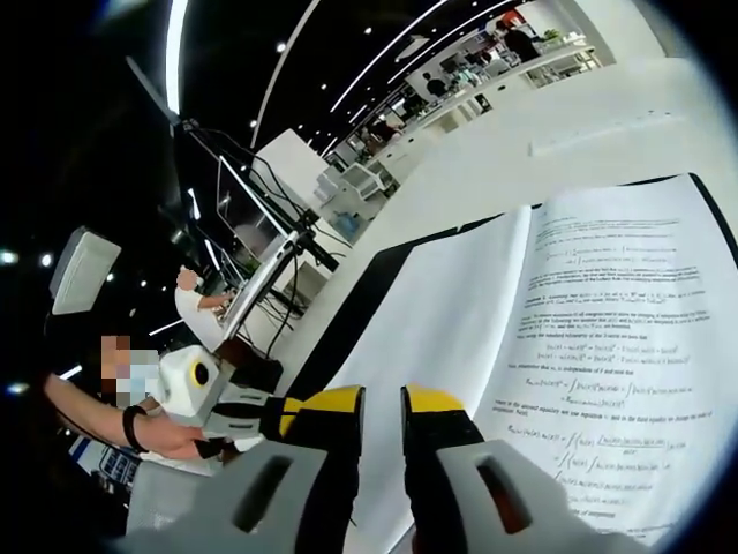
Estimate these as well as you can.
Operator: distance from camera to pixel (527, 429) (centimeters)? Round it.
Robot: Roughly 9cm
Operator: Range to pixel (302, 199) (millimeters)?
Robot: Roughly 3868mm
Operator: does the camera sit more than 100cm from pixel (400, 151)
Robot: Yes
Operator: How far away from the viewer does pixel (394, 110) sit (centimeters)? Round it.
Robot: Roughly 431cm
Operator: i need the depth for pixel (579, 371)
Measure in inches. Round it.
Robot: Roughly 3in
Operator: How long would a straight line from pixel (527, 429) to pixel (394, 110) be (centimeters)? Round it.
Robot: Roughly 569cm
